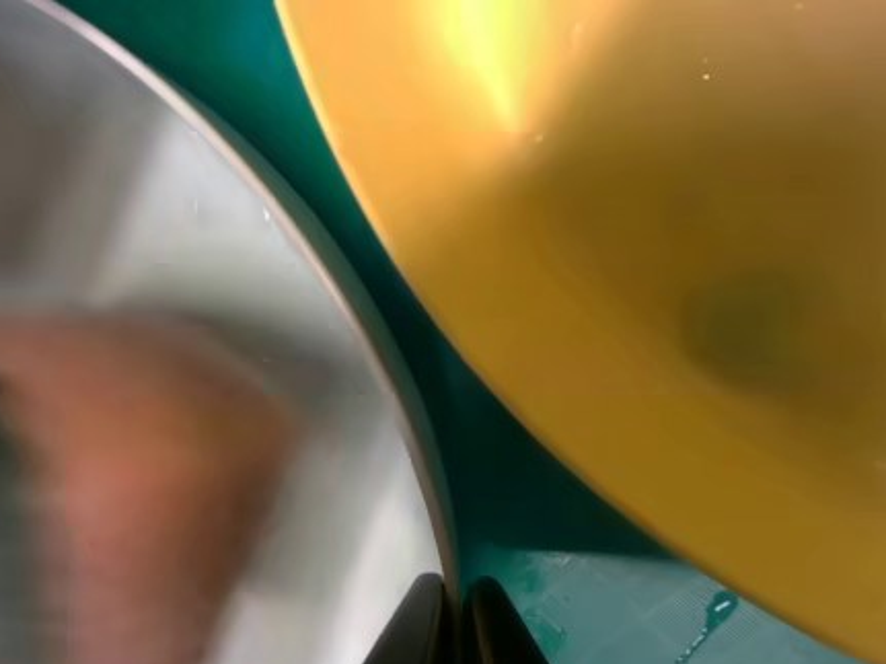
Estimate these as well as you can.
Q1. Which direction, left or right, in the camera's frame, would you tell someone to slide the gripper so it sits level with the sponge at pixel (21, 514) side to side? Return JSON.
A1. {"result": "left"}

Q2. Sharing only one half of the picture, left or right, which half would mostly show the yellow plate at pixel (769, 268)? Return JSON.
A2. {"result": "right"}

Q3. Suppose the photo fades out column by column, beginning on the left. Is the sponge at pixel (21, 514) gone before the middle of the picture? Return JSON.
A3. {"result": "yes"}

